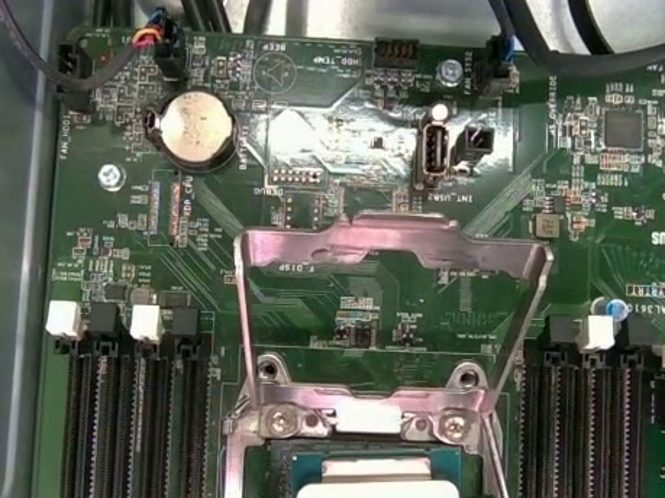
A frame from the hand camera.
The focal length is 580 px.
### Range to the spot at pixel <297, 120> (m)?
The spot at pixel <297, 120> sits about 0.167 meters away.

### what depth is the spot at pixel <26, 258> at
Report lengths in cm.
It's 15.3 centimeters away.

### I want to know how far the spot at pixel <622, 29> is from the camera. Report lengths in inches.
Depth: 7.4 inches.

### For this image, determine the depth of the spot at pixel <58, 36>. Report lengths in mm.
It's roughly 166 millimeters from the lens.

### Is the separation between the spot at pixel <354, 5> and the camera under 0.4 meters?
yes

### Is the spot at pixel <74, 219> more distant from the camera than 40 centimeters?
no

